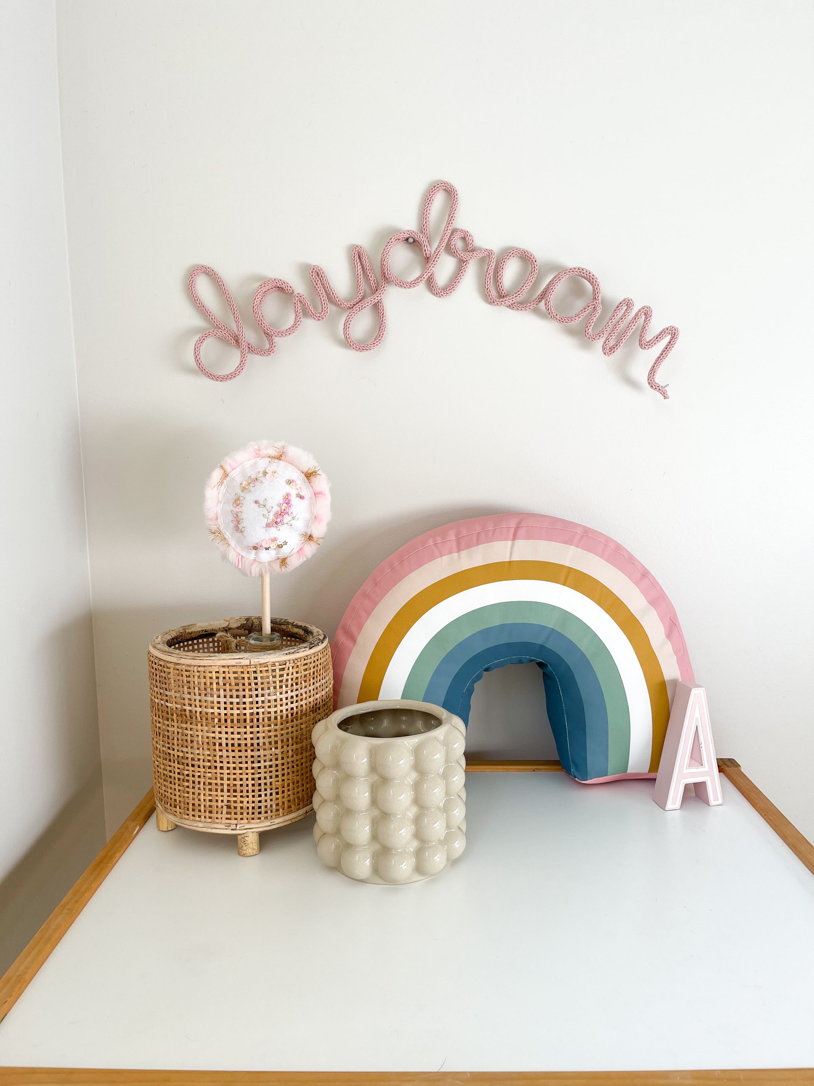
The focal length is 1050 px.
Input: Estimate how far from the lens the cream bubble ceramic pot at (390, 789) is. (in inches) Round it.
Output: 38
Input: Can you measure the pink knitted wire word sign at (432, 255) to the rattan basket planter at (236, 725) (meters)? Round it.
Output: 0.55
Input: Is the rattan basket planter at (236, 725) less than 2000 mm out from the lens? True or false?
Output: True.
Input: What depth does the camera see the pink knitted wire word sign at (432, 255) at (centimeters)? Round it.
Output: 116
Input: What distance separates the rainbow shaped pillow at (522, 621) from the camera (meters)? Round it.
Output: 1.13
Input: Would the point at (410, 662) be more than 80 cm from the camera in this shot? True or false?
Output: True.
